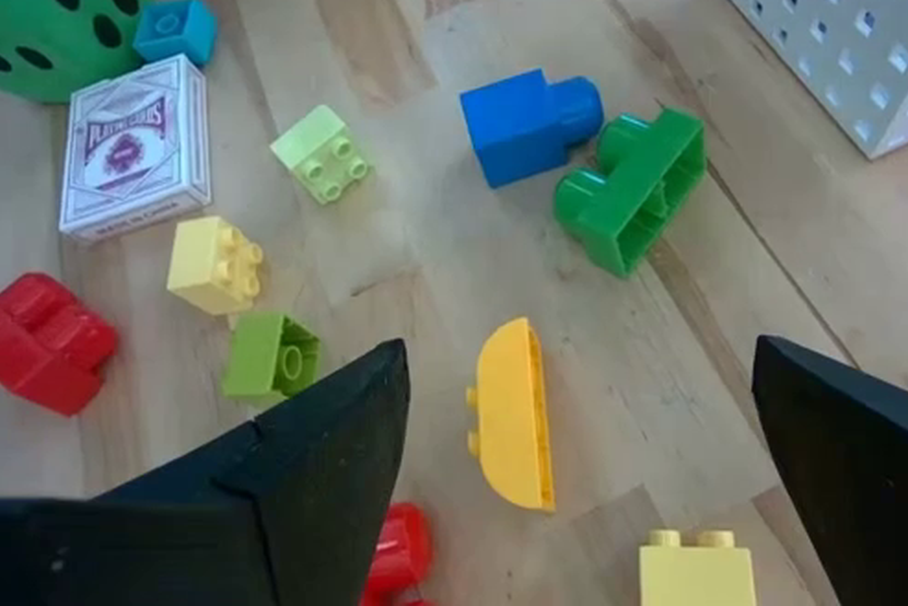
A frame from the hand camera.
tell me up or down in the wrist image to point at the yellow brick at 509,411 Down in the wrist-cam view.
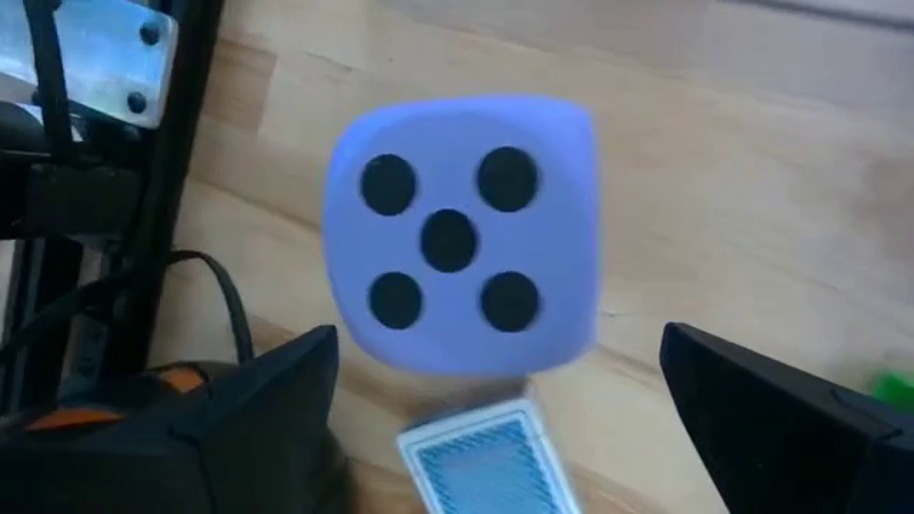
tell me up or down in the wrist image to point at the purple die Up in the wrist-cam view.
